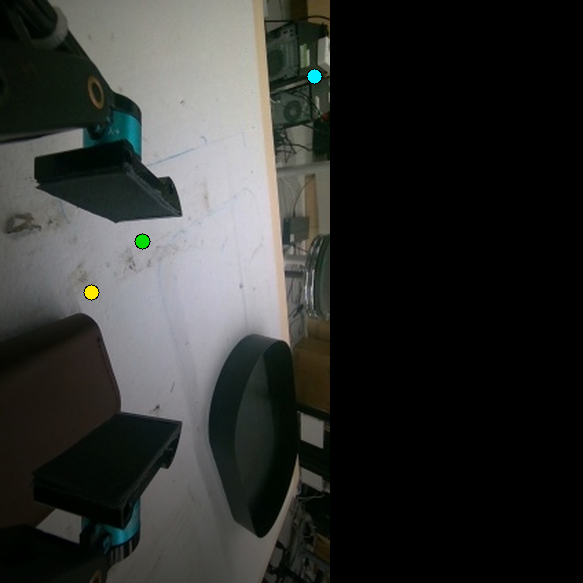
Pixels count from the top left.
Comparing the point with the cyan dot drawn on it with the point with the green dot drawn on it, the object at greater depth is the point with the cyan dot drawn on it.
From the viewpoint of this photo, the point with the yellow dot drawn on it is 0.177 metres away.
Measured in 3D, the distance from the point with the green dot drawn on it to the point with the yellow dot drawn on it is 0.052 metres.
